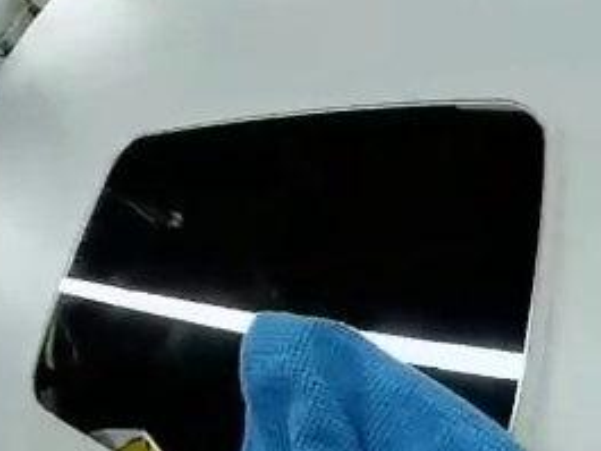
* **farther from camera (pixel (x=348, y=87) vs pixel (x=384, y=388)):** pixel (x=348, y=87)
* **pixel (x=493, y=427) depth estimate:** 10.0 centimetres
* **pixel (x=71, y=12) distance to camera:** 58.2 centimetres
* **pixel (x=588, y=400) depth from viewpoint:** 10.5 centimetres
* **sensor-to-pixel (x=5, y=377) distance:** 24.5 centimetres
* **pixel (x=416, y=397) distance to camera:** 10.8 centimetres
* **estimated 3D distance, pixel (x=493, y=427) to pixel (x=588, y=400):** 3.2 centimetres
